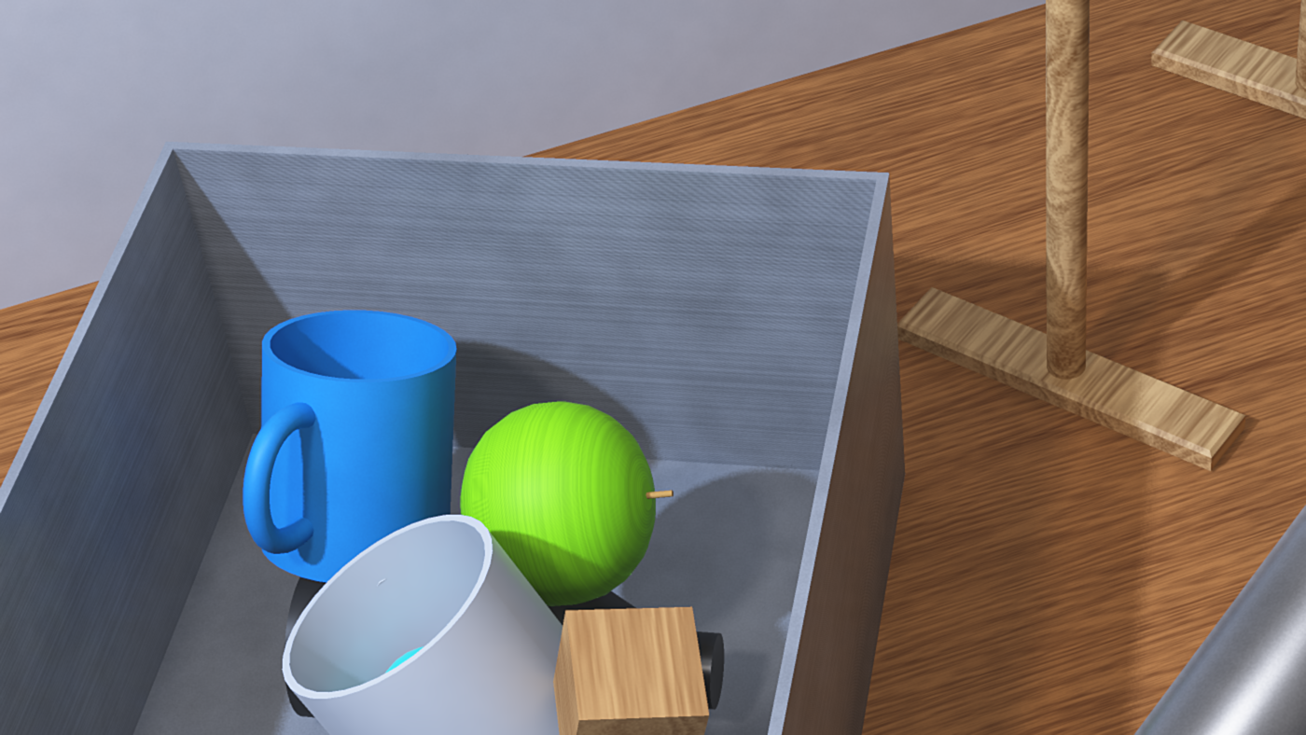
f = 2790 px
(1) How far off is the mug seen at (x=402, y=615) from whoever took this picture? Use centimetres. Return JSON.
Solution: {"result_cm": 104.3}
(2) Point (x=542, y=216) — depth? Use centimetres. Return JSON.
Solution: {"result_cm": 113.7}
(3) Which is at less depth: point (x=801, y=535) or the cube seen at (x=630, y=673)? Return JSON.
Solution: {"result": "cube seen at (x=630, y=673)"}
